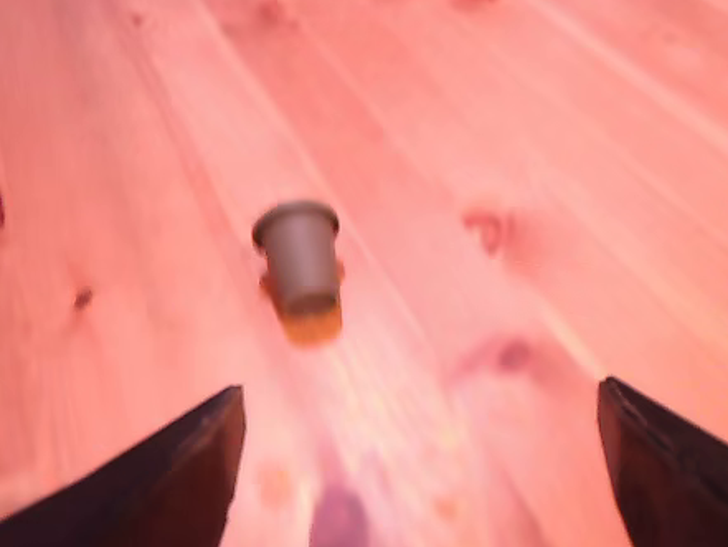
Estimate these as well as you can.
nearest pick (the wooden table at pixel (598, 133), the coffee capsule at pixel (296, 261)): The coffee capsule.
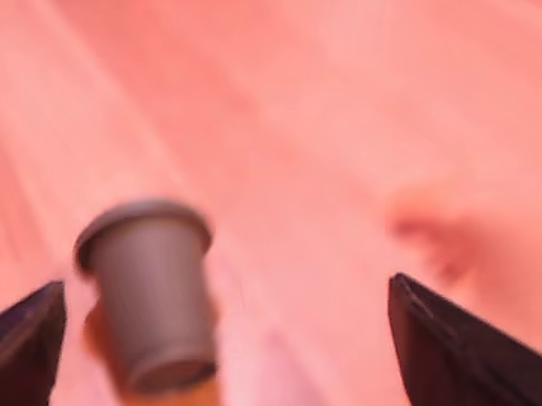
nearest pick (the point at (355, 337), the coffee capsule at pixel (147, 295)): The coffee capsule at pixel (147, 295).
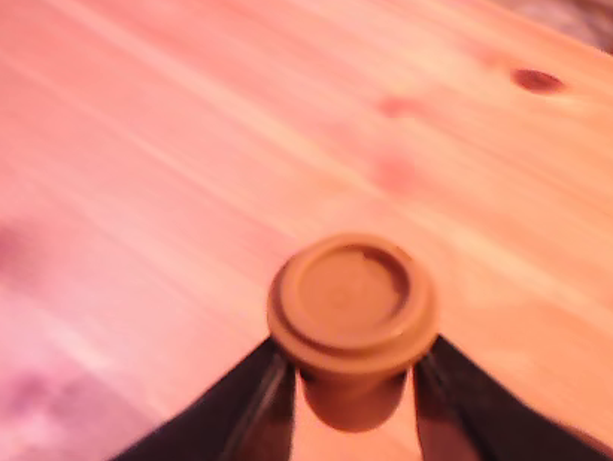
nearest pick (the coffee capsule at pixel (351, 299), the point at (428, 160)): The coffee capsule at pixel (351, 299).
